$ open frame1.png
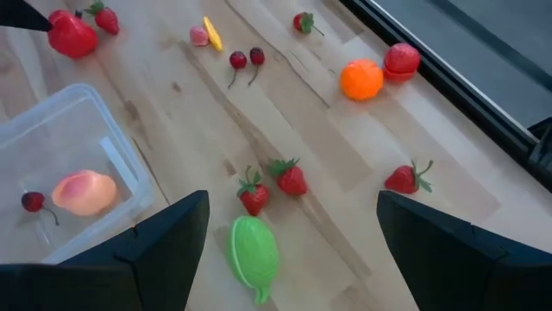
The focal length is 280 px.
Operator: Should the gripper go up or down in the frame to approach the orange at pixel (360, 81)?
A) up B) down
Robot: A) up
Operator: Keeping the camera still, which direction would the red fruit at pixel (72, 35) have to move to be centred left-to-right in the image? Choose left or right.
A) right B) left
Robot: A) right
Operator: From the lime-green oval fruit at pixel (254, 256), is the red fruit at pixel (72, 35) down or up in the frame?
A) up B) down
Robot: A) up
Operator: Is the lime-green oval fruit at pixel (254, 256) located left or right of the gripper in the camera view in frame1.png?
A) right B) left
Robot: B) left
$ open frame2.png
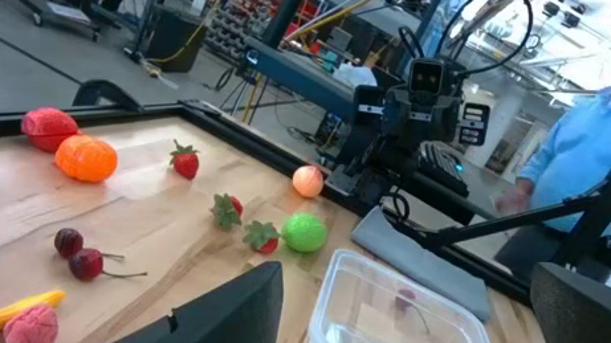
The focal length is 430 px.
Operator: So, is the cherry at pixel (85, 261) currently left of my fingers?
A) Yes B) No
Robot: A) Yes
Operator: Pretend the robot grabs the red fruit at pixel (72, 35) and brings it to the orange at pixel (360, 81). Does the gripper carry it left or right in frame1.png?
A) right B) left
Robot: A) right
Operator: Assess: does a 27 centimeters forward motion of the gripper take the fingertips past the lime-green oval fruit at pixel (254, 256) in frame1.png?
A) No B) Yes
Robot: B) Yes
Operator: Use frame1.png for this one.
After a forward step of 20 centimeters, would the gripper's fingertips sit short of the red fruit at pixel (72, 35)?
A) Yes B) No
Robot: A) Yes
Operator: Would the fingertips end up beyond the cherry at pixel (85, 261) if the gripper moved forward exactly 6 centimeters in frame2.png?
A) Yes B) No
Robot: B) No
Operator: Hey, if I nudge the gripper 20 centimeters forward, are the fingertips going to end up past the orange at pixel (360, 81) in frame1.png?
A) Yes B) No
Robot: B) No
